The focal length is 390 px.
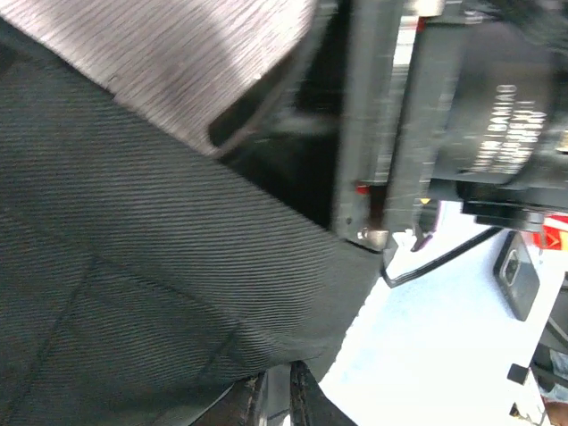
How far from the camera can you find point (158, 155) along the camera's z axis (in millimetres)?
85

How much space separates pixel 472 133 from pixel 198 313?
0.293 feet

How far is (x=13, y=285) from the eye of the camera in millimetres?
90

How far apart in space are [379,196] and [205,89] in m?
0.151

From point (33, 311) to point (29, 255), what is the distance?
0.014 m

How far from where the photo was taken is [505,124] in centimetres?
10.8

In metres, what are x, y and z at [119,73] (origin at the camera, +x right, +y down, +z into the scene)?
(-0.083, -0.070, 0.193)

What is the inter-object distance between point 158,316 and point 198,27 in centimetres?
17.6

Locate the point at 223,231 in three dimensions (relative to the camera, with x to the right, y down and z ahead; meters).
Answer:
(-0.014, 0.004, 0.087)

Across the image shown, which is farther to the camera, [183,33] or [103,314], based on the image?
[183,33]

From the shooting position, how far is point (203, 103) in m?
0.227

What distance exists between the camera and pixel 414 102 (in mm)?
96

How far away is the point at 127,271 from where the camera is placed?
9.0cm

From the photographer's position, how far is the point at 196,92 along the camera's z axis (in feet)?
0.732

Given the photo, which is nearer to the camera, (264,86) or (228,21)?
(264,86)

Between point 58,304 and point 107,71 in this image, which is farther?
point 107,71

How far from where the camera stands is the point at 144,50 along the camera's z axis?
0.198 m

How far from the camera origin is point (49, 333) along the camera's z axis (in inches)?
3.67

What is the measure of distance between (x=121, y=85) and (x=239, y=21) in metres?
0.080

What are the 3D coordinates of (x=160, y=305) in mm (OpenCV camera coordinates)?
(-30, 22, 92)

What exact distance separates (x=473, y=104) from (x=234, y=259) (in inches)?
3.06
